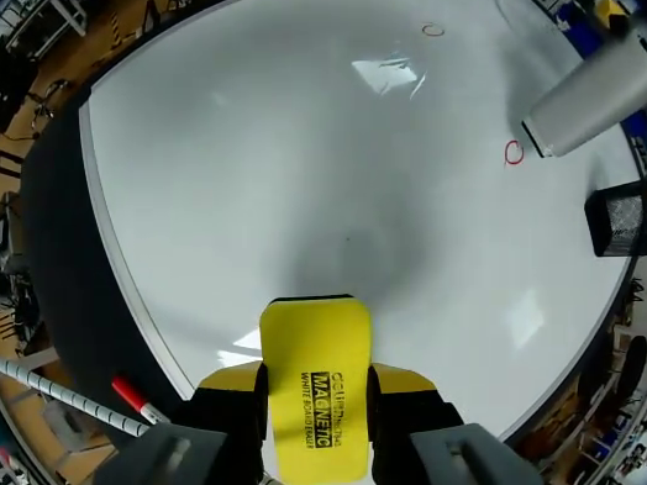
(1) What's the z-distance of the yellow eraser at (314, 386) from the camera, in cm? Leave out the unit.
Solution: 9.6
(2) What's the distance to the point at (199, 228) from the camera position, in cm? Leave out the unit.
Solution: 17.1
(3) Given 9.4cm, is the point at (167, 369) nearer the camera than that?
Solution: nope
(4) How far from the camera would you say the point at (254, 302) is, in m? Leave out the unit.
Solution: 0.170
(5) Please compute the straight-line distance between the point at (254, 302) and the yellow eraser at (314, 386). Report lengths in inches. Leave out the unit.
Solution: 3.4
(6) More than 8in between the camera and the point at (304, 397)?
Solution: nope
